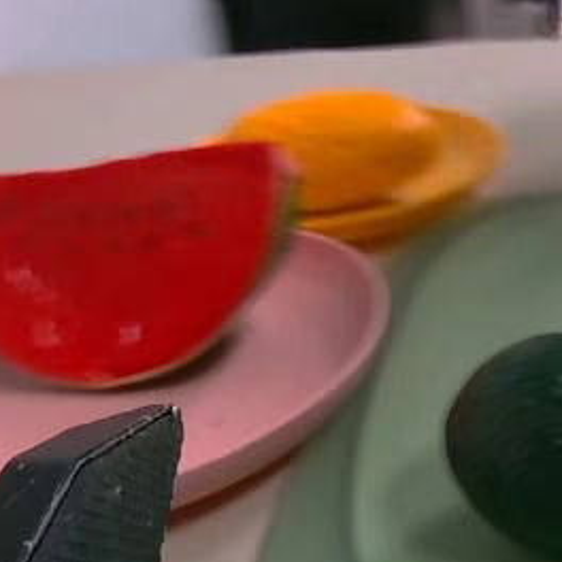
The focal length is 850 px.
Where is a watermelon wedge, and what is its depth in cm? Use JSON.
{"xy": [101, 275], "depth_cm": 30.2}
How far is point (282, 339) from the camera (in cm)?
31.0
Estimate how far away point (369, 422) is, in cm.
26.4
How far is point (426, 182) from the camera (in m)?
0.414
